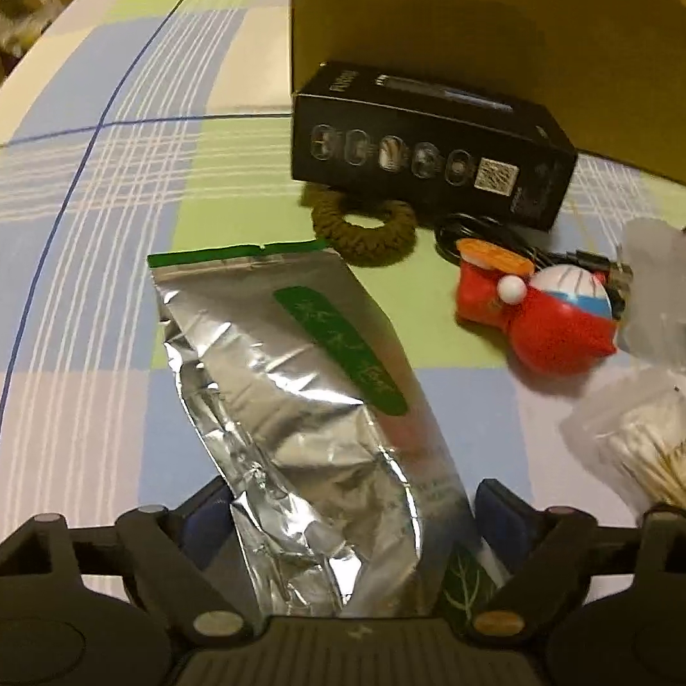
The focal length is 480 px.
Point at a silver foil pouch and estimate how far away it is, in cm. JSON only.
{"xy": [296, 388], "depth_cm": 13.4}
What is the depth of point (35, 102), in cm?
25.5
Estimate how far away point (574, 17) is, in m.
0.180
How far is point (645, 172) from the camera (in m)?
0.275
